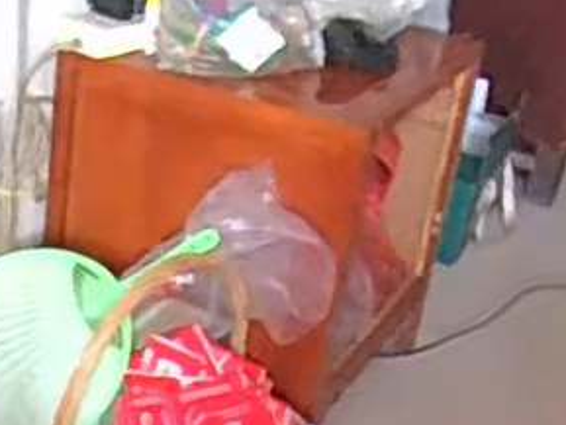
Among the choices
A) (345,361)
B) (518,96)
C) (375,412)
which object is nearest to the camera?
(345,361)

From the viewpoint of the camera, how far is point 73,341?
4.434 feet

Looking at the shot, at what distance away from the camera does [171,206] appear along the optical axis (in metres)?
1.548

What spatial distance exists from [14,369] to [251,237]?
0.318 metres

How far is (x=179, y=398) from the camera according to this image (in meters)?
1.336

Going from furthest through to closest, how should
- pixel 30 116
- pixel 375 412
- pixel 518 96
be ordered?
pixel 518 96
pixel 375 412
pixel 30 116

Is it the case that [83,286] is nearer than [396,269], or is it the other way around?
[83,286]

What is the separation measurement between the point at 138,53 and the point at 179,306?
0.348m

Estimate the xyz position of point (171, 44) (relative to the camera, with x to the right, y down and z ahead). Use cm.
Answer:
(-13.9, -20.9, 150.6)

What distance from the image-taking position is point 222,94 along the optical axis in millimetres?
1458

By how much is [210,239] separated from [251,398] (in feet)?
0.688

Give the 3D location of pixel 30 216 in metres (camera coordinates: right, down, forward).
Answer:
(-0.330, 0.005, 1.557)

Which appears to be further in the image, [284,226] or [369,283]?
[369,283]

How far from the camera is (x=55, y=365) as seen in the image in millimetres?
1339

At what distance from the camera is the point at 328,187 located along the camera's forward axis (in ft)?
4.577

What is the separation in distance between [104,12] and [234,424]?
563 millimetres

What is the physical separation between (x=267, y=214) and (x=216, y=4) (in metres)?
0.273

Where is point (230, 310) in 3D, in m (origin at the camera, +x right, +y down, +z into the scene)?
(-0.066, 0.123, 1.499)

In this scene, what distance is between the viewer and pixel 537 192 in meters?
2.745

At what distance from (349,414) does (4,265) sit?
102.5 centimetres

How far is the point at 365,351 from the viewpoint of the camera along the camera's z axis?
1.705 meters

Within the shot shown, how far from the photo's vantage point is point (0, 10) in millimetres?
1333
